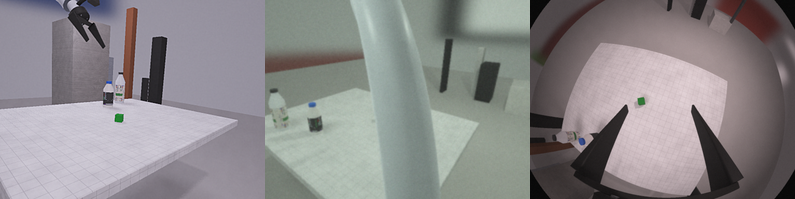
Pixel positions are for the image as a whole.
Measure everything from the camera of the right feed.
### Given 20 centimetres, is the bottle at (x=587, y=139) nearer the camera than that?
no

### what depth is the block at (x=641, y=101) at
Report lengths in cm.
39.8

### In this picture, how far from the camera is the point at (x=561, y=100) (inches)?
38.1

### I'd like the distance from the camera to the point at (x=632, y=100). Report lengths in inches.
16.7

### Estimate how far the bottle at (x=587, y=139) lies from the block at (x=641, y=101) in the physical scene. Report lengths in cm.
29.1

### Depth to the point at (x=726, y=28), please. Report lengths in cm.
124.0

